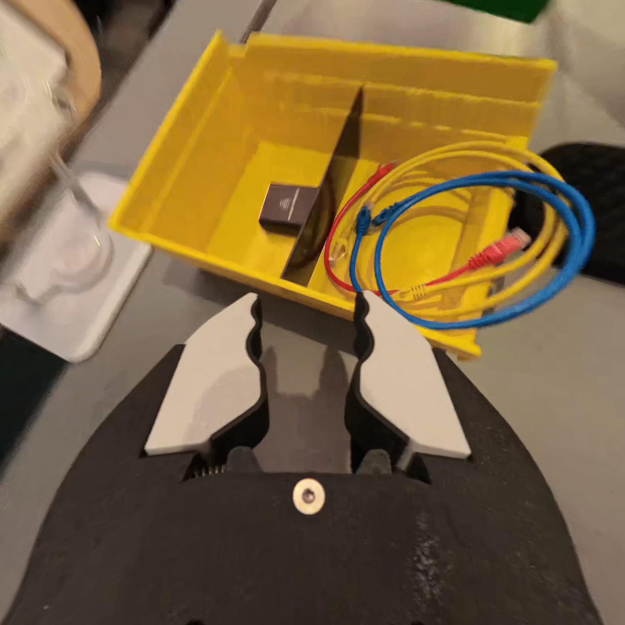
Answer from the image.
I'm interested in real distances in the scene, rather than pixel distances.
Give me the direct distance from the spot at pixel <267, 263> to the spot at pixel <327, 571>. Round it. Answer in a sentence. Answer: The distance is about 27 centimetres.
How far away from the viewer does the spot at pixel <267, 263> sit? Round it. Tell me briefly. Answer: Approximately 29 centimetres.
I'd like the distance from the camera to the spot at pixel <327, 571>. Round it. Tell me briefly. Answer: About 4 centimetres from the camera.
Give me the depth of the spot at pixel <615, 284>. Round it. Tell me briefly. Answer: Estimated at 24 centimetres.
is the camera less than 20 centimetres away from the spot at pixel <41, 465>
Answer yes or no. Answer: no
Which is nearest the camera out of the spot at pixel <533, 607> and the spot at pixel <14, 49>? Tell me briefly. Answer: Should be the spot at pixel <533, 607>.
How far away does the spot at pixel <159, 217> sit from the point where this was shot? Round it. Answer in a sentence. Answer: That's 24 centimetres.
